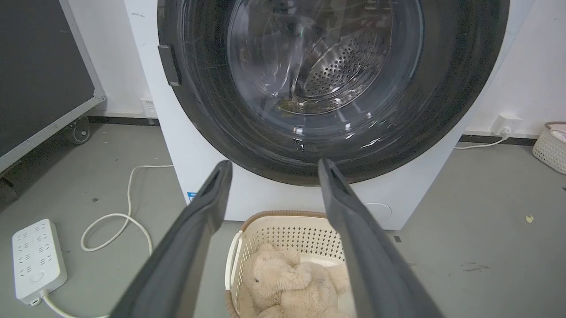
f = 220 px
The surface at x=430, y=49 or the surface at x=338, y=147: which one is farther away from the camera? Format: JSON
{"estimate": "surface at x=338, y=147"}
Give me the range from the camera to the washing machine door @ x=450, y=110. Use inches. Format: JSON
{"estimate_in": 13.0}
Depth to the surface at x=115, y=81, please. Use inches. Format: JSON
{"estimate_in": 37.8}
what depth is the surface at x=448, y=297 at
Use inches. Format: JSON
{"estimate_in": 19.6}
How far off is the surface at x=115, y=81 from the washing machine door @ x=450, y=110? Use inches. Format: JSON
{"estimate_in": 48.4}
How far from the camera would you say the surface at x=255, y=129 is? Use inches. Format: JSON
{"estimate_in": 16.3}
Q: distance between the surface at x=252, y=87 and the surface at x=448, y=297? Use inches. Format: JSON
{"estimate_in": 26.1}
